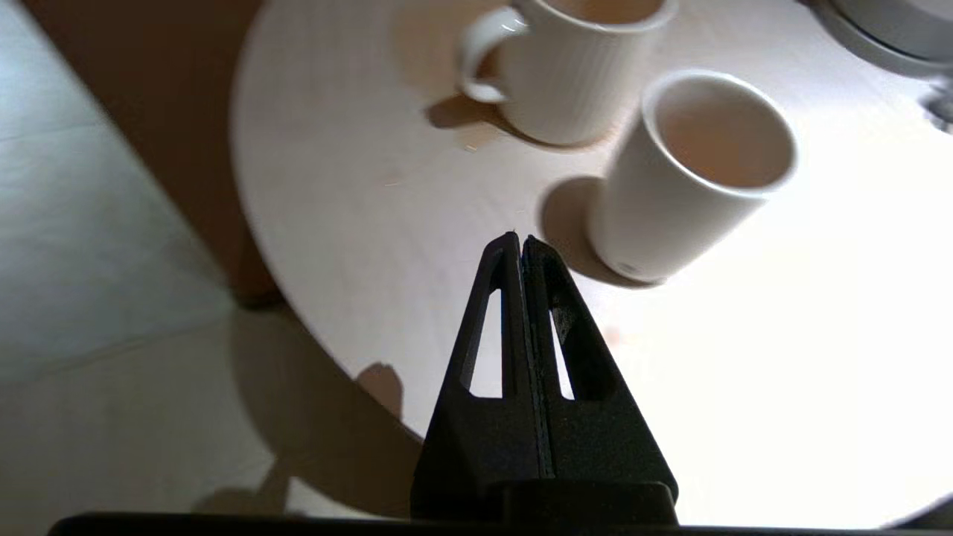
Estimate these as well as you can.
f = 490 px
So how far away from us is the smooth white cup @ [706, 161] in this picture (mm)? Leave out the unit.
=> 272
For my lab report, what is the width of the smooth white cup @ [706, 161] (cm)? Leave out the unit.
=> 6.9
